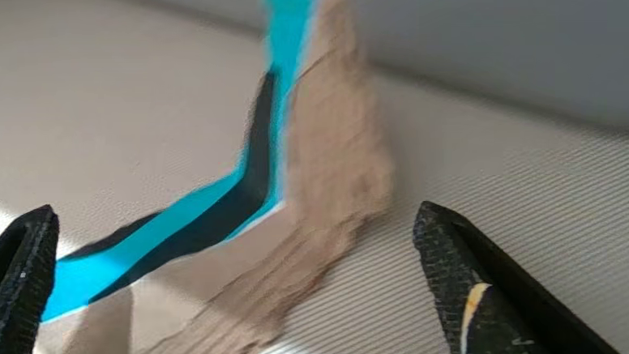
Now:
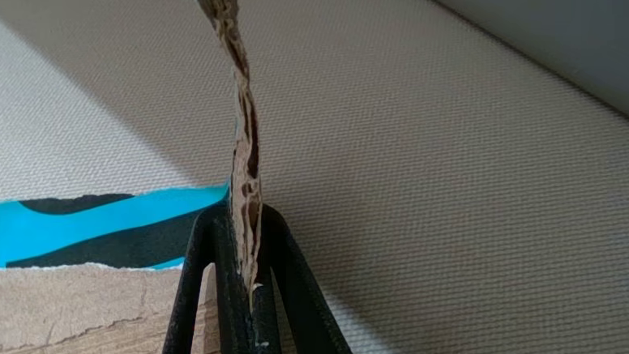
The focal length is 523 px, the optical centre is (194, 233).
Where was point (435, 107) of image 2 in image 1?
[250, 115]
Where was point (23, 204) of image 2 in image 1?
moved
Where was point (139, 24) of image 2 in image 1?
out of view
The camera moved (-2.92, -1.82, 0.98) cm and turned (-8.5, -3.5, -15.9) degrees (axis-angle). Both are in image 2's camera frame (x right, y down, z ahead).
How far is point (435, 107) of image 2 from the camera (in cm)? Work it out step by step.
Same point in image 1: (250, 115)
Lens distortion: small
With the camera's turn undone = (250, 115) rotated by (8.5, 3.5, 15.9) degrees = (328, 55)
Parallax in x = 328 - 435 = -107 px
Pixels from centre = 328 - 194 = 134 px
Depth = (focal length × move right - pixels from centre × move ahead) / parallax = (523 × (-2.92) - 134 × 0.98) / (-107) = (-1527.16 - 131.32) / (-107) = -1658.48 / (-107) = 15.5 cm
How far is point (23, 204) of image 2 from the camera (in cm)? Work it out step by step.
Same point in image 1: it moved, so can't triangulate
Depth by eye ≈ 14.7 cm
